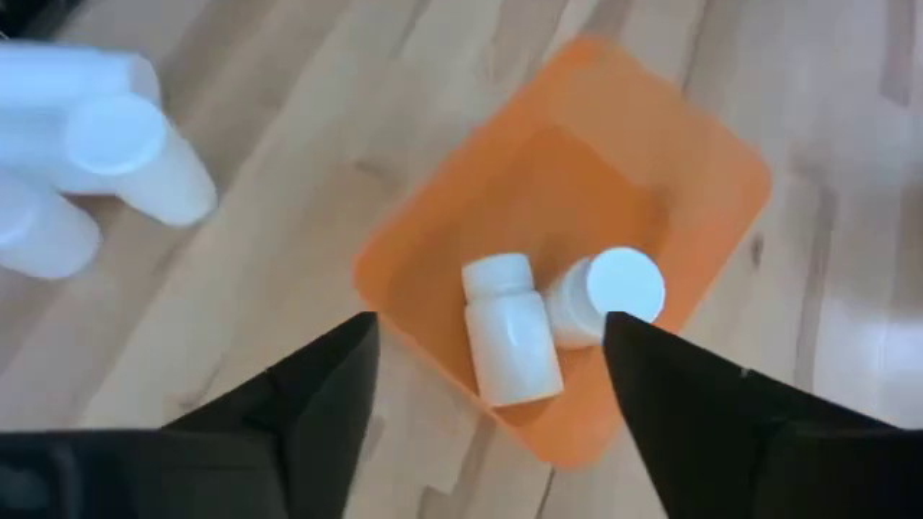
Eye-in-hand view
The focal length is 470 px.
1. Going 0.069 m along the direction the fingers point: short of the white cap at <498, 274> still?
yep
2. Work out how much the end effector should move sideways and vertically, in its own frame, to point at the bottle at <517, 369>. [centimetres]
right 2 cm, then down 7 cm
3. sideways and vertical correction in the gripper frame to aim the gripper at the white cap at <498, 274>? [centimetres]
right 1 cm, then down 3 cm
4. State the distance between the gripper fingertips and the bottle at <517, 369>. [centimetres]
11 cm
